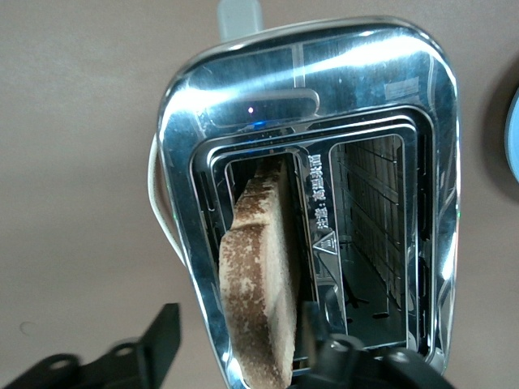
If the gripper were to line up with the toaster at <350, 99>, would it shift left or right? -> right
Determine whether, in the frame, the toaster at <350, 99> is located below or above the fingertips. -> above
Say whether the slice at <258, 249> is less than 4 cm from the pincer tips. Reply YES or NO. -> NO
